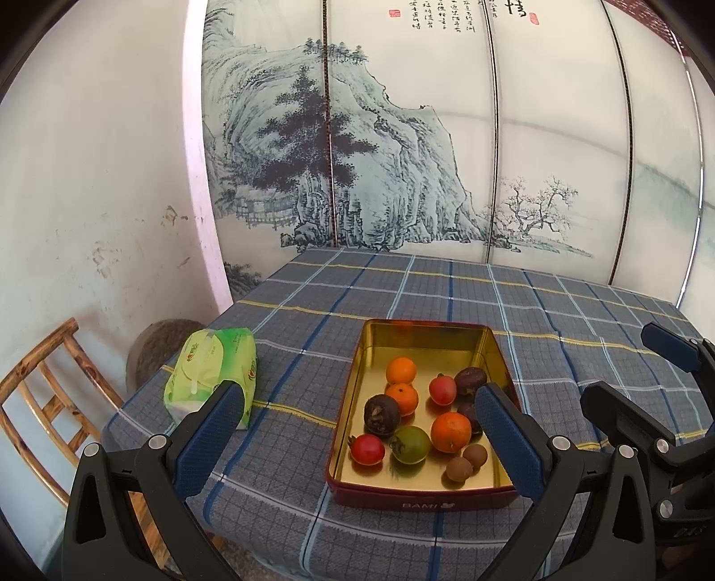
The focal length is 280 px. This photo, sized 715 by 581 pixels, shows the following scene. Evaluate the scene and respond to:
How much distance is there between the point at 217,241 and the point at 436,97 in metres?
0.93

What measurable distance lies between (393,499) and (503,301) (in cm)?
45.8

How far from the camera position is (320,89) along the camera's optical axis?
630mm

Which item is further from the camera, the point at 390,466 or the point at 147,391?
the point at 147,391

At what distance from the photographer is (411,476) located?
222mm

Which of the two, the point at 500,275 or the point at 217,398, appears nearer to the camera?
the point at 217,398

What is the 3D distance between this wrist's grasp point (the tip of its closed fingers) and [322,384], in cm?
22.2

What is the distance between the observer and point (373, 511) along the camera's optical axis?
7.52 inches

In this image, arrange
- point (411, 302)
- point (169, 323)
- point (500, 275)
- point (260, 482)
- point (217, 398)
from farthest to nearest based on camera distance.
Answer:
point (169, 323) > point (500, 275) > point (411, 302) > point (260, 482) > point (217, 398)

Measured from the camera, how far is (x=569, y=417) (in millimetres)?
247

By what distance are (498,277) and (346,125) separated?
0.60m

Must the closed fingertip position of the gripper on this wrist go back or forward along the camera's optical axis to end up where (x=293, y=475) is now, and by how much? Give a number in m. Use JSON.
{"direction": "forward", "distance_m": 0.090}

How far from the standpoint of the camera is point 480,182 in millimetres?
697

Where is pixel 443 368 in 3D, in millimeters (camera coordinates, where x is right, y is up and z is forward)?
(115, -89, 352)

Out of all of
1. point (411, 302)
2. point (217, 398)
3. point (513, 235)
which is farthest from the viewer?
point (513, 235)

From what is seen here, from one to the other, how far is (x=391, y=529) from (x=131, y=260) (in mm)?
981

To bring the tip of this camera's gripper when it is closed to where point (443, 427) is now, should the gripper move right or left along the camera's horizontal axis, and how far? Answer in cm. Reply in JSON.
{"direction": "right", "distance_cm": 8.0}

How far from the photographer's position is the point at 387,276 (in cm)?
62.0

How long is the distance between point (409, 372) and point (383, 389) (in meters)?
0.04

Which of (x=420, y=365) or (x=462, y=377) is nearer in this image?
(x=462, y=377)

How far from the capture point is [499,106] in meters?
0.56

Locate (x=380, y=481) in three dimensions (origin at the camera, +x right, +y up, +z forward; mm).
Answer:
(20, -167, 219)

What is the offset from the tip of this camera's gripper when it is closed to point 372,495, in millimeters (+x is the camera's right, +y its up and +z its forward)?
(11, -113, 43)

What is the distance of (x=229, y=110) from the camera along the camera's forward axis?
694 mm

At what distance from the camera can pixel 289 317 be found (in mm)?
479

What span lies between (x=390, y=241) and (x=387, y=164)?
0.24m

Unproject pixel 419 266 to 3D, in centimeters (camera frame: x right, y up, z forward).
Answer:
(15.1, 9.0, 66.9)
